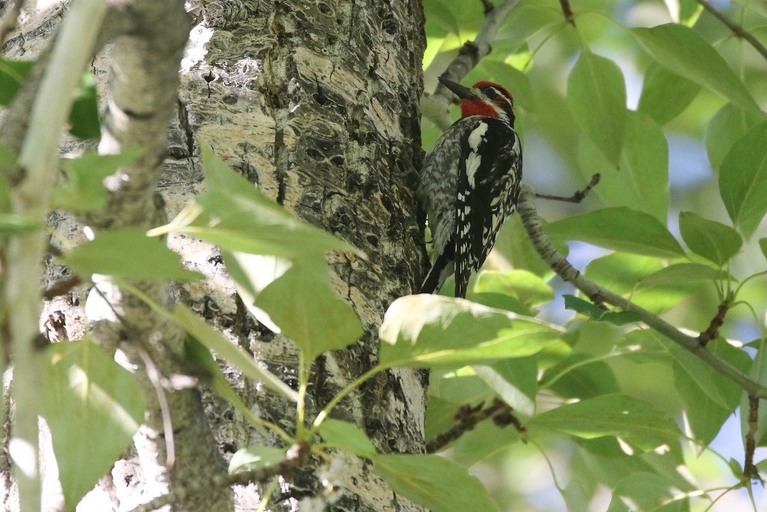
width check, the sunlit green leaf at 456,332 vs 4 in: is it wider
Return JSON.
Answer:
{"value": false}
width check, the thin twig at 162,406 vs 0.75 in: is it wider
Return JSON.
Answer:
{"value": false}
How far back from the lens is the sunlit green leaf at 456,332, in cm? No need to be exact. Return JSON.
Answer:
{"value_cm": 102}
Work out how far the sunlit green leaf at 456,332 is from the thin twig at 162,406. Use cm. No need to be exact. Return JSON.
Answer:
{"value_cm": 25}
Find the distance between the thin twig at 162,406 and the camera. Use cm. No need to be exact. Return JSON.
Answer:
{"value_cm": 104}
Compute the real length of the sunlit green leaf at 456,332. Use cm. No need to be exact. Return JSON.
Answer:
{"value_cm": 15}
